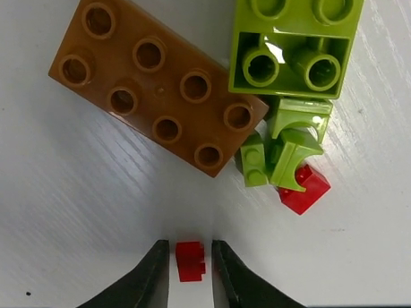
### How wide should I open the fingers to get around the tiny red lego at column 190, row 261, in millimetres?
Close to 12 millimetres.

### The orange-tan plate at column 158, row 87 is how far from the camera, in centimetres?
10.8 centimetres.

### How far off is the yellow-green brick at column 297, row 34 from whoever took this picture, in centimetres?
Looks like 9.1 centimetres.

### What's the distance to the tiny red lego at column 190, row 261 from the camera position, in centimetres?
About 14.8 centimetres from the camera.

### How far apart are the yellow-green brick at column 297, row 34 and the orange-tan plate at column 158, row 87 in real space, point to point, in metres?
Roughly 0.042 metres in a straight line.

